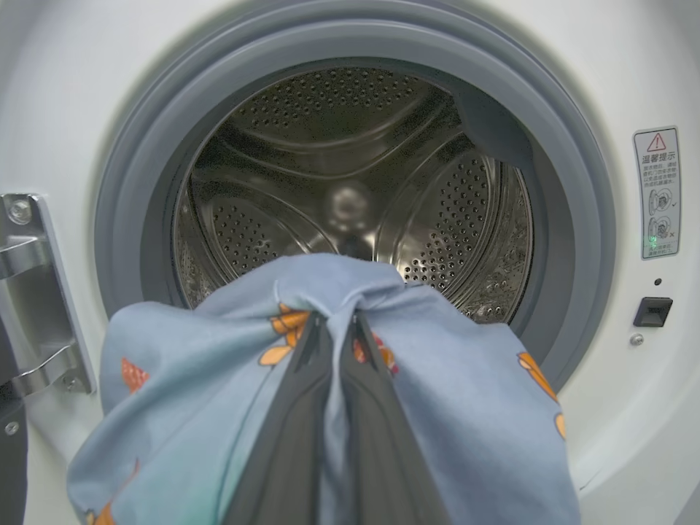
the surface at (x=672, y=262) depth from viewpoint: 228 mm.
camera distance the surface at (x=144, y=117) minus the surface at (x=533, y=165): -43 mm.
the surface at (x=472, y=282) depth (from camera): 616 mm.
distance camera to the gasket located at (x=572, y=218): 214 mm.
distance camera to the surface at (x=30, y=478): 249 mm.
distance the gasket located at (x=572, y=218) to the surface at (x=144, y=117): 246 mm.
